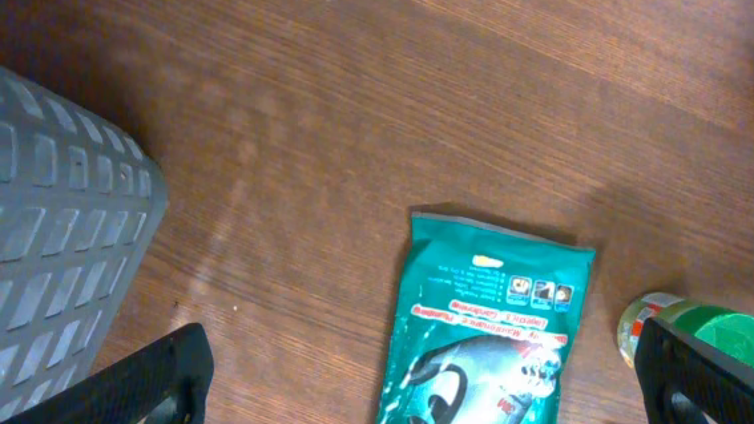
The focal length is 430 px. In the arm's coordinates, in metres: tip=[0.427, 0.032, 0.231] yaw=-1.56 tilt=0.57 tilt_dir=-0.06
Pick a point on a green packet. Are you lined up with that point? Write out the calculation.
Green packet: pixel (495, 281)
Spot straight below the gripper: (410, 272)
Offset right in the image ≈ 0.061 m
Offset up in the image ≈ -0.005 m
Image right, in the arm's axes = (cos(yaw), sin(yaw)) = (cos(-1.56), sin(-1.56)) = (0.011, -1.000)
Image up, in the arm's axes = (-sin(yaw), cos(yaw)) = (1.000, 0.011)
Move = offset right × image right + offset up × image up = 0.061 × (0.011, -1.000) + (-0.005) × (1.000, 0.011) = (-0.004, -0.061) m
New position = tip + move = (0.427, 0.032) + (-0.004, -0.061) = (0.423, -0.029) m
Distance to move = √((-0.004)² + (-0.061)²) = 0.061 m
Lined up (within 0.02 m)? 0.061 ≥ 0.02, so no
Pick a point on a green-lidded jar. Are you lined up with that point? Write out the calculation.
Green-lidded jar: pixel (737, 332)
Spot straight below the gripper: (410, 272)
Offset right in the image ≈ 0.196 m
Offset up in the image ≈ -0.029 m
Image right, in the arm's axes = (cos(yaw), sin(yaw)) = (cos(-1.56), sin(-1.56)) = (0.011, -1.000)
Image up, in the arm's axes = (-sin(yaw), cos(yaw)) = (1.000, 0.011)
Move = offset right × image right + offset up × image up = 0.196 × (0.011, -1.000) + (-0.029) × (1.000, 0.011) = (-0.027, -0.196) m
New position = tip + move = (0.427, 0.032) + (-0.027, -0.196) = (0.400, -0.164) m
Distance to move = √((-0.027)² + (-0.196)²) = 0.198 m
Lined up (within 0.02 m)? 0.198 ≥ 0.02, so no
